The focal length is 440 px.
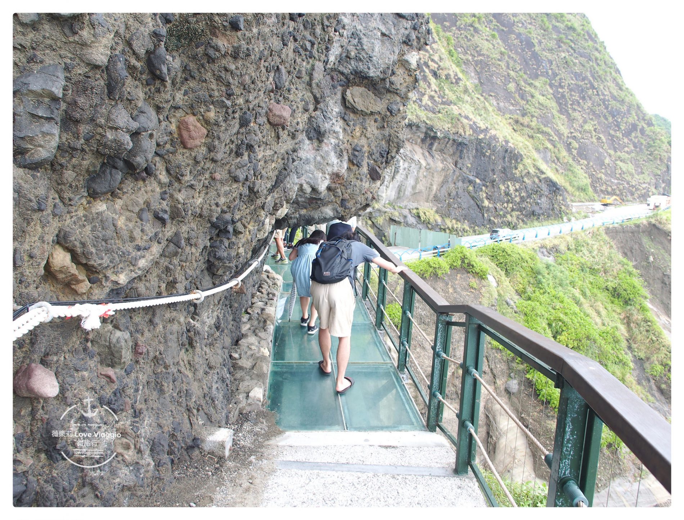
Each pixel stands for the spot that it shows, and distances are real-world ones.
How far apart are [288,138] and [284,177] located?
1.03ft

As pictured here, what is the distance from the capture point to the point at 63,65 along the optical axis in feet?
4.36

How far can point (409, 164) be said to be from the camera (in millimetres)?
24453

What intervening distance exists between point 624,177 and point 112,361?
2031 inches

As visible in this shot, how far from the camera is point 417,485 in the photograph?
2.23 metres

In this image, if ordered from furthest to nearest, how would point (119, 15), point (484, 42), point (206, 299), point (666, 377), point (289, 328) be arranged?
point (484, 42)
point (666, 377)
point (289, 328)
point (206, 299)
point (119, 15)

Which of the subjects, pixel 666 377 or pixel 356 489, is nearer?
pixel 356 489

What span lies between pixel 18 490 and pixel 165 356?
0.89m

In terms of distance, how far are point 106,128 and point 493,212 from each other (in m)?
29.8

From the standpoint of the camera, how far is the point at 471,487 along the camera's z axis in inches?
87.0

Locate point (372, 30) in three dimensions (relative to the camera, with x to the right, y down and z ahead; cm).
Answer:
(26, -193, 369)

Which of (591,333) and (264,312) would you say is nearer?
(264,312)

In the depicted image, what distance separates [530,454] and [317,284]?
28.1 feet

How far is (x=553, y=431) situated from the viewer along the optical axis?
10.5 m

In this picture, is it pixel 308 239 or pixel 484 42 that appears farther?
pixel 484 42

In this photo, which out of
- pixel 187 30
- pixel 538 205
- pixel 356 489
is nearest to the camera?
pixel 187 30

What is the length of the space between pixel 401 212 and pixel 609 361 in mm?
13103

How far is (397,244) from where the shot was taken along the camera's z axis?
24406mm

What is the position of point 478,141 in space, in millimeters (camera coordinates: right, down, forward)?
(8635, -7486, 27641)

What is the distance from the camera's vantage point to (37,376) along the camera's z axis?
139 centimetres

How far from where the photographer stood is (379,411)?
3219mm

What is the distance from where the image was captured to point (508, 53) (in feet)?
130

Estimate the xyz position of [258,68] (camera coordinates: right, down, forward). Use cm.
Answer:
(-43, -97, 222)
